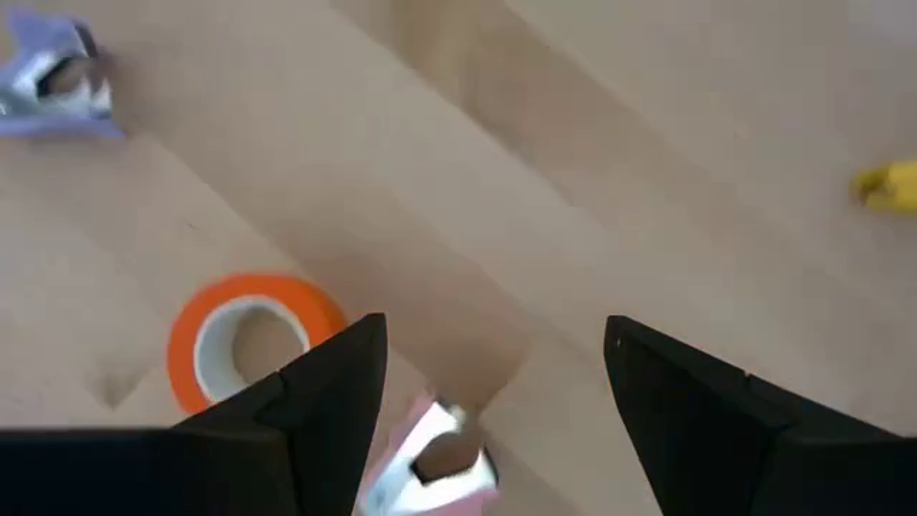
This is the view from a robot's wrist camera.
Mirror the photo across its vertical centre line. From the small pink staple remover at 429,459, which way is the orange tape roll at 252,337 now, left or right? Answer in JSON.

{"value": "right"}

Which way, left or right in the camera's view, would the orange tape roll at 252,337 move if kicked on the side turned away from the small pink staple remover at 429,459? Answer in JSON.

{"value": "right"}

